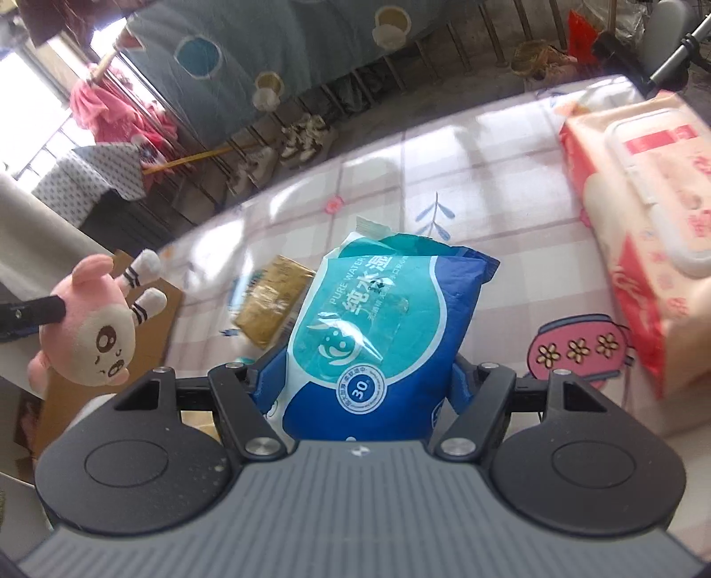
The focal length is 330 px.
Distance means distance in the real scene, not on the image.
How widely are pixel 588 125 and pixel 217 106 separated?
169.6 cm

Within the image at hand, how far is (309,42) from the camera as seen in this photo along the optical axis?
1.152 m

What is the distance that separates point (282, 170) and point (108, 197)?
31.49 inches

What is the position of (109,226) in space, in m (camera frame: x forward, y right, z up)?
(1.025, -1.001, 0.181)

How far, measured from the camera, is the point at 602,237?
0.175 m

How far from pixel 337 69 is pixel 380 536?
1.533 meters

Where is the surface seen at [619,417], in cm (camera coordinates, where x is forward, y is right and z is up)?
(5.5, 6.0, -3.4)

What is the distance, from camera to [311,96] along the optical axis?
1.411 meters

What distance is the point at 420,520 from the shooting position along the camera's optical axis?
39 mm

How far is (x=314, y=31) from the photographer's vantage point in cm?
111.3

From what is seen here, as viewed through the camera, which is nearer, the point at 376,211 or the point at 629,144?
the point at 629,144

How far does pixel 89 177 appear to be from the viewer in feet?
2.966

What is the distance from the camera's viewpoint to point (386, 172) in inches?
13.15

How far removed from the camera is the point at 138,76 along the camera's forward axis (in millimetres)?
1290

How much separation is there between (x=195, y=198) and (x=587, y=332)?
74.41 inches

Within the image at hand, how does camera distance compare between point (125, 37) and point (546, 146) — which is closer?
point (546, 146)

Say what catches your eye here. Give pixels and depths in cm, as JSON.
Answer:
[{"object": "gold packet", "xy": [271, 307], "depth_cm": 23.8}]

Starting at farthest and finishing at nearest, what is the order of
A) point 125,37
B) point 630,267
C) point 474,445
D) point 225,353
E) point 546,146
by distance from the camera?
point 125,37 > point 225,353 > point 546,146 > point 630,267 > point 474,445
